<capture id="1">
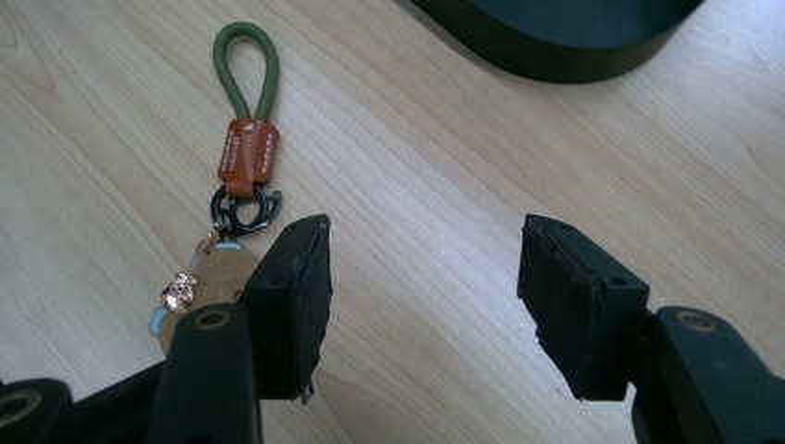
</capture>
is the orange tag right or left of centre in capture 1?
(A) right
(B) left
B
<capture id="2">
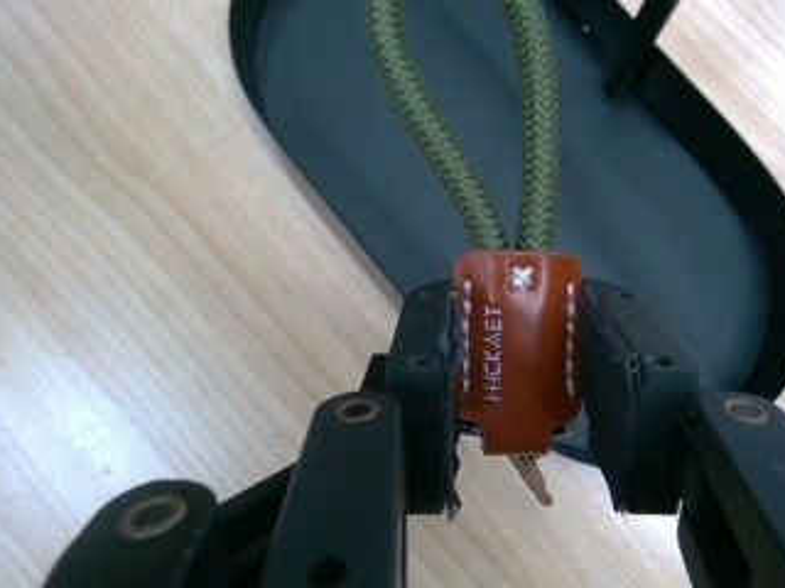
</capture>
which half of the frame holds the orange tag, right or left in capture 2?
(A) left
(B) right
B
